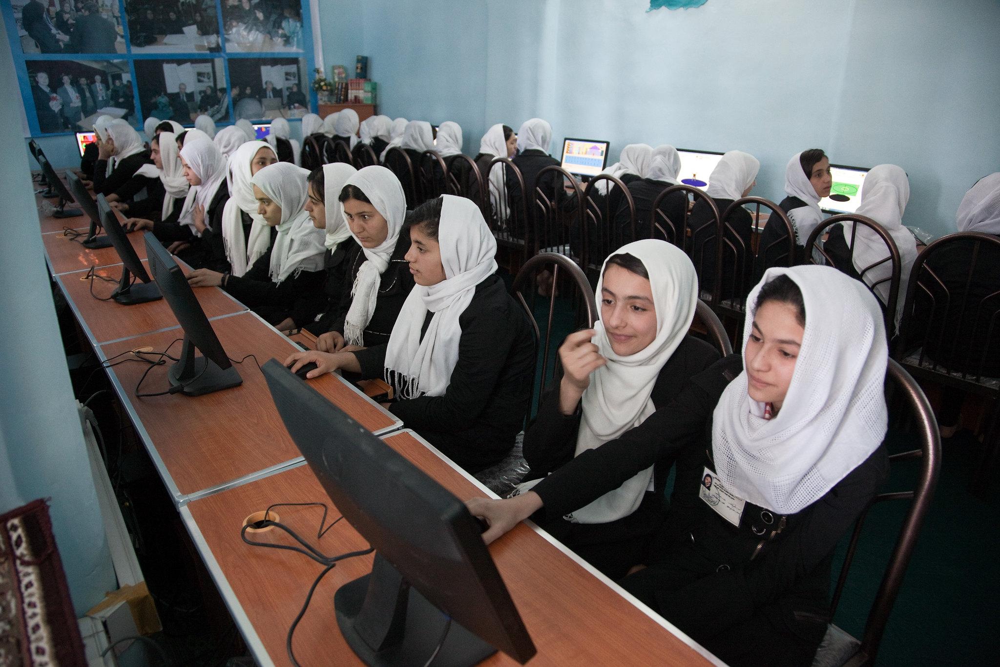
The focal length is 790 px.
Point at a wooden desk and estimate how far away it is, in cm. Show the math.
Position in the image: (226, 414)
Endpoints: (127, 411), (391, 414)
Span in the image = √((391 − 127)² + (414 − 411)²) = 264 px
Actual span ≈ 59.8 cm
Depth = focal length × actual span ÷ span in the image = 790 × 59.8 ÷ 264 = 178.9 cm
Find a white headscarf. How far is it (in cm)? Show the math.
Position in the image: (634, 371)
Endpoints: (590, 521), (672, 245)
Span in the image = √((672 − 590)² + (521 − 245)²) = 288 px
Actual span ≈ 61.9 cm
Depth = focal length × actual span ÷ span in the image = 790 × 61.9 ÷ 288 = 169.8 cm
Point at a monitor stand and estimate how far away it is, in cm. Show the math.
Position in the image: (200, 373)
Endpoints: (171, 366), (242, 383)
Span in the image = √((242 − 171)² + (383 − 366)²) = 73 px
Actual span ≈ 18.1 cm
Depth = focal length × actual span ÷ span in the image = 790 × 18.1 ÷ 73 = 195.9 cm
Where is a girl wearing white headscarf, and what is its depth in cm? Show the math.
Position in the image: (452, 340)
Endpoints: (443, 196), (467, 469)
Span in the image = √((467 − 443)² + (469 − 196)²) = 274 px
Actual span ≈ 71.4 cm
Depth = focal length × actual span ÷ span in the image = 790 × 71.4 ÷ 274 = 205.9 cm
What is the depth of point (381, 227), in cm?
257.3
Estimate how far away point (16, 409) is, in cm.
125.9
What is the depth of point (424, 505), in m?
0.898
